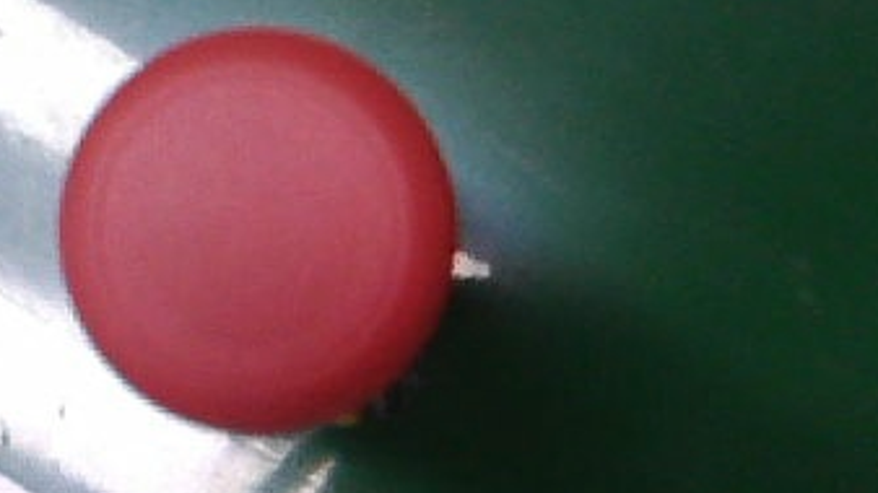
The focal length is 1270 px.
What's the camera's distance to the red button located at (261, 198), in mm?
101 mm from the camera.

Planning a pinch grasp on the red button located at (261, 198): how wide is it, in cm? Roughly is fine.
Around 3 cm, I'd say.

